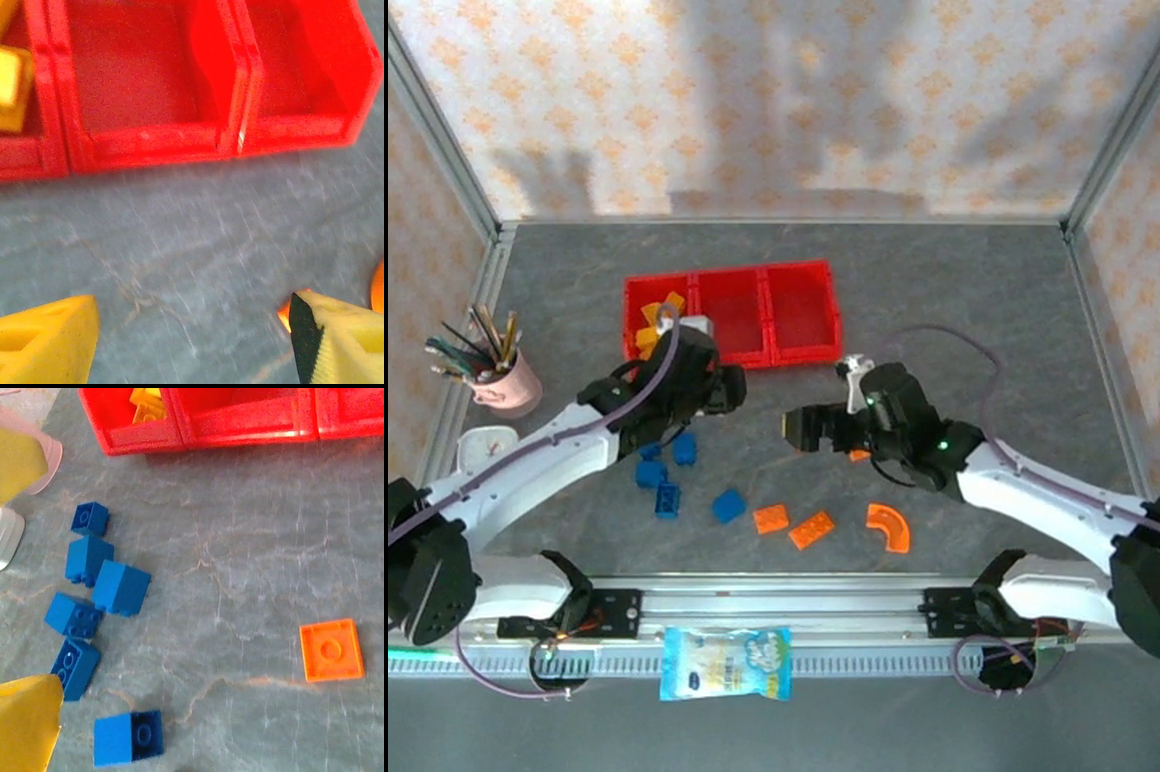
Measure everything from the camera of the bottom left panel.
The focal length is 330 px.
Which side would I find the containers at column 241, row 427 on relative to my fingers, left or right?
Right, that's it.

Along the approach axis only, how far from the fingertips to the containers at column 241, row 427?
I'd say 8.0 in.

